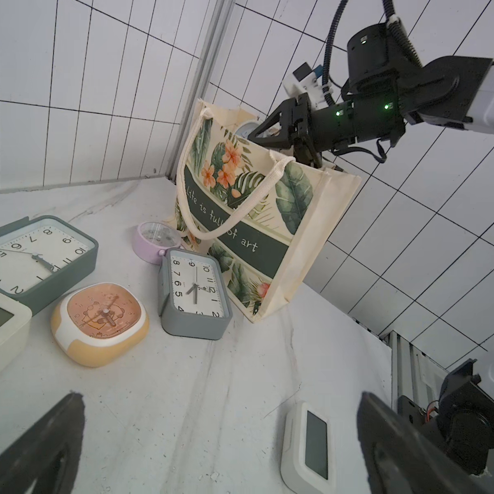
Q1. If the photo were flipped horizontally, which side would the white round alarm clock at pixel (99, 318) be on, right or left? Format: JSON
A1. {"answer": "right"}

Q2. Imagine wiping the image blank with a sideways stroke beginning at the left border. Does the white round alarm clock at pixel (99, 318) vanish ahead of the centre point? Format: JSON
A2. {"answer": "yes"}

